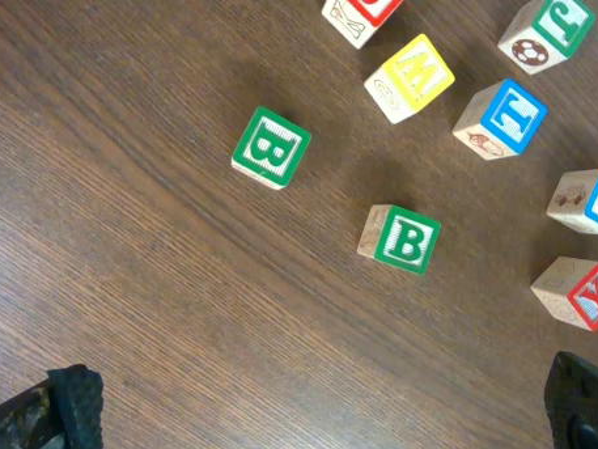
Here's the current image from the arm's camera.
- with the block located at <412, 77> as reference, is the red-faced cube located at <576, 288> up or down in the image
- down
- Is the block located at <412, 77> too wide to be grasped by fingers that can open only to 2.1 inches? Reply YES or NO.
- NO
- Would a 2 inches gap between the fingers be too small for the blue-lettered cube located at <503, 117>? Reply YES or NO.
- NO
- To get to the red-faced cube located at <576, 288>, does the blue-lettered cube located at <503, 117> need to travel up or down in the frame?
- down
- In terms of the image's left and right, which way does the block located at <412, 77> go to reach the red-faced cube located at <576, 288>?
- right
- in this photo, which way does the blue-lettered cube located at <503, 117> have to slide to end up at the block located at <412, 77>: right or left?
- left
